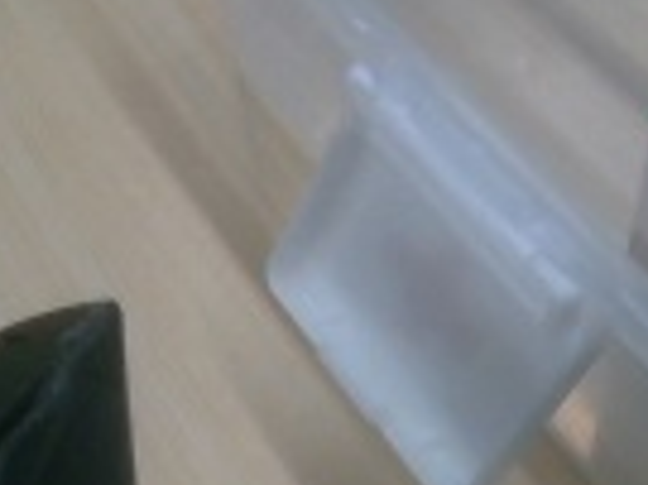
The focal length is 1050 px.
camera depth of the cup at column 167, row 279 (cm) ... cup not found
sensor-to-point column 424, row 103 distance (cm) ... 19
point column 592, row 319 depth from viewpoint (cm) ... 17
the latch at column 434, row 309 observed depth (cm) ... 20
